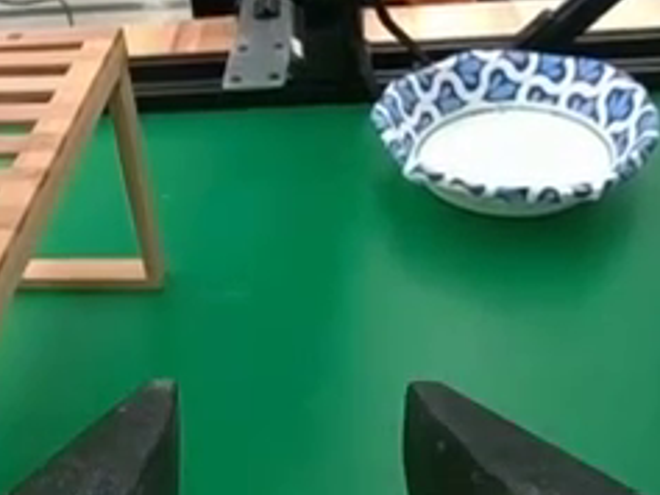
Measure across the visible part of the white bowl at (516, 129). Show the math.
Actual size ≈ 17.1 cm
Edges: (380, 133), (658, 133)
Apparent size = 658 - 380 = 278 px
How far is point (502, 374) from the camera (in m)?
0.476
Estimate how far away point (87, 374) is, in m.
0.514
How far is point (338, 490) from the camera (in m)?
0.431
